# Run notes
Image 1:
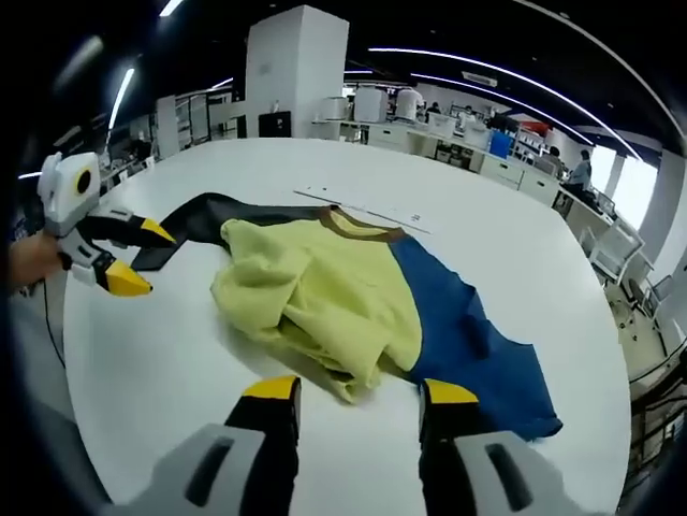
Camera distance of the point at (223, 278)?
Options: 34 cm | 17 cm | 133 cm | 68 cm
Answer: 17 cm
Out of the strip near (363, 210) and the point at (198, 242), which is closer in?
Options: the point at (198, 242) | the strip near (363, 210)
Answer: the point at (198, 242)
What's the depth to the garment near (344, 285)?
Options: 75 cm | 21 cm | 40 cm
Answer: 21 cm
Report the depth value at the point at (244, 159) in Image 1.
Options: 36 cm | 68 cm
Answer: 68 cm
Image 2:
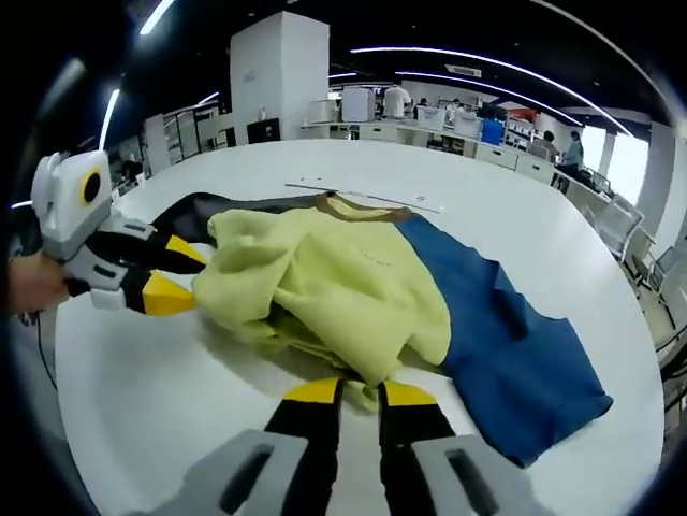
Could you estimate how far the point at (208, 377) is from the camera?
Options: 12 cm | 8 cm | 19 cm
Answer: 12 cm
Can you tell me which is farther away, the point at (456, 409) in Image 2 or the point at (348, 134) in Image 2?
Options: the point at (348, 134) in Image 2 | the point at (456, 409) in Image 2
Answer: the point at (348, 134) in Image 2
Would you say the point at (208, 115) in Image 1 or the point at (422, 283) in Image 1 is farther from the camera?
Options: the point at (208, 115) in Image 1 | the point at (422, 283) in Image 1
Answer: the point at (208, 115) in Image 1
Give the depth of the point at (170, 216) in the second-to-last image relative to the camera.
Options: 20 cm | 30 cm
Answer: 30 cm
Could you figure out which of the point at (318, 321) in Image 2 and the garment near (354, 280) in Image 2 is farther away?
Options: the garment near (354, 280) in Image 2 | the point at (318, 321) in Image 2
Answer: the garment near (354, 280) in Image 2
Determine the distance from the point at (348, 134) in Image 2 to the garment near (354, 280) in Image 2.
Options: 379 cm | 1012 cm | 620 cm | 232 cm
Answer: 379 cm
